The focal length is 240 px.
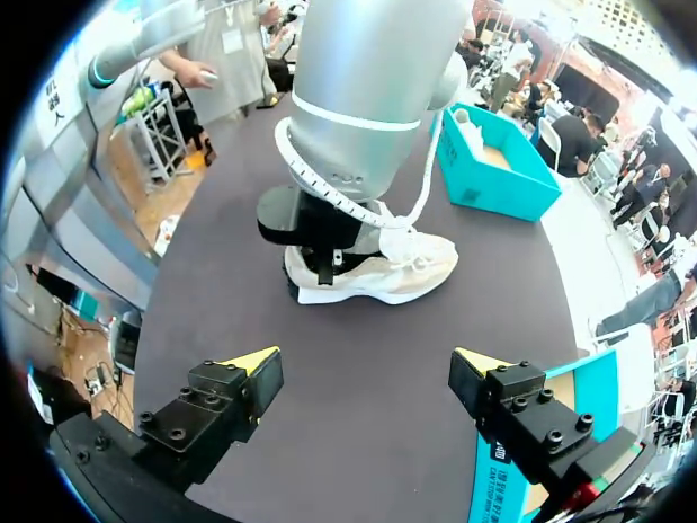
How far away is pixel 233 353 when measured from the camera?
0.33 meters

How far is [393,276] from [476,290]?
19.7cm

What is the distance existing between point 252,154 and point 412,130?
0.57 m

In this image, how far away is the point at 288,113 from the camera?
70.2 centimetres

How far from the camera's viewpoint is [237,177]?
527 mm

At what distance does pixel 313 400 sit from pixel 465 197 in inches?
20.61

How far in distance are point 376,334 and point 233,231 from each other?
343mm

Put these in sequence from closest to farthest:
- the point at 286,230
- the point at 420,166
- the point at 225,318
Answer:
the point at 286,230, the point at 225,318, the point at 420,166

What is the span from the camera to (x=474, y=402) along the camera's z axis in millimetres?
74

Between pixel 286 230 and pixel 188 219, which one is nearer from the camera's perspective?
pixel 286 230

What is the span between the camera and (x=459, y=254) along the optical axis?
1.483 feet

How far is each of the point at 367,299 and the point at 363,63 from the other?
1.136ft

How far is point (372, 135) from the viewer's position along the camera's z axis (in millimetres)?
132

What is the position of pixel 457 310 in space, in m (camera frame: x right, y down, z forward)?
(0.197, 0.089, 0.391)

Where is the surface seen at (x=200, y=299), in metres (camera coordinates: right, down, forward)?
(-0.273, 0.067, 0.373)

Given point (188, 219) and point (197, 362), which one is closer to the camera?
point (197, 362)

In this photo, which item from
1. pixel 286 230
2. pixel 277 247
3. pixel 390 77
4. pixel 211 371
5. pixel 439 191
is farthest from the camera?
pixel 439 191

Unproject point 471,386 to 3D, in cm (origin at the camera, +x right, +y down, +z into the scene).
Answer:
(5.1, 5.3, 8.0)

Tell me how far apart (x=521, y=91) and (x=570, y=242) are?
525.4cm

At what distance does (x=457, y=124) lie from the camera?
47.9cm

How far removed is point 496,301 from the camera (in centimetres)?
40.3

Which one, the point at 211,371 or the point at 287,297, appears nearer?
the point at 211,371

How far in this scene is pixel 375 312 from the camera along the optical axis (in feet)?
1.26
